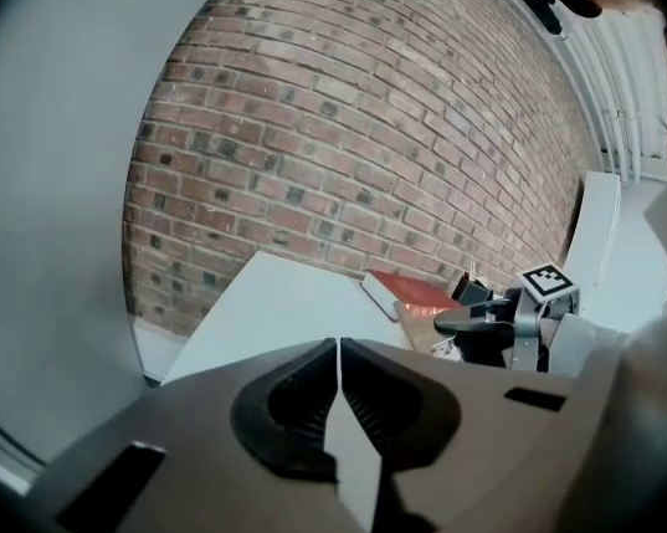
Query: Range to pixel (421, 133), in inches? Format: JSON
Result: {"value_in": 16.5}
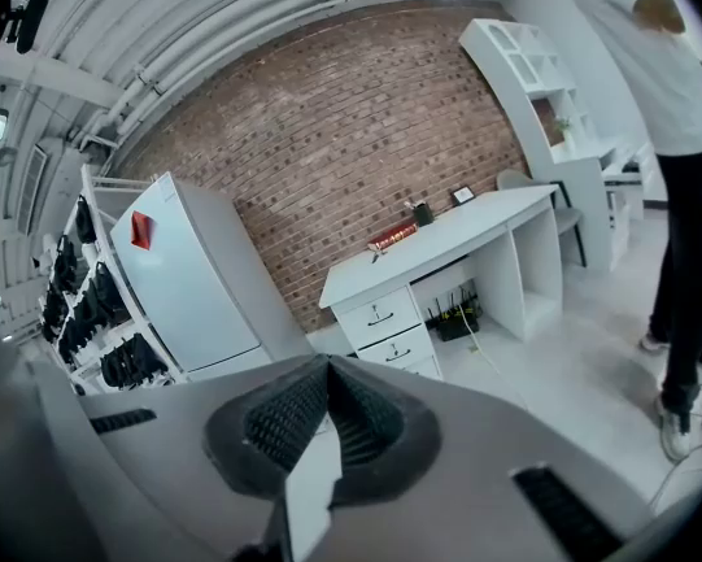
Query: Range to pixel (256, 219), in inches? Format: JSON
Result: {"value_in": 45.7}
